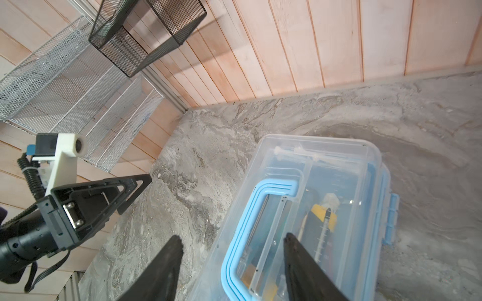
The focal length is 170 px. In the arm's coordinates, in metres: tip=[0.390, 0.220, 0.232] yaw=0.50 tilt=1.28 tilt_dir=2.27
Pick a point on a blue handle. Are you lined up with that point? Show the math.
Blue handle: pixel (270, 186)
Going straight down, the gripper lands at: (316, 285)
Gap right in the picture: about 0.002 m
Gap up in the picture: about 0.079 m
Picture right, in the arm's axes = (cos(yaw), sin(yaw)) = (cos(0.50), sin(0.50)) = (0.878, 0.479)
Picture up, in the arm's axes = (-sin(yaw), cos(yaw)) = (-0.479, 0.878)
Move = gap right * picture right + gap up * picture up = 0.002 * (0.878, 0.479) + 0.079 * (-0.479, 0.878) = (-0.036, 0.070) m
Goal = tip + move = (0.390, 0.220) + (-0.036, 0.070) = (0.354, 0.290) m
Distance to move = sqrt((-0.036)^2 + 0.070^2) = 0.079 m
Lined up (within 0.02 m)? 0.079 >= 0.02, so no
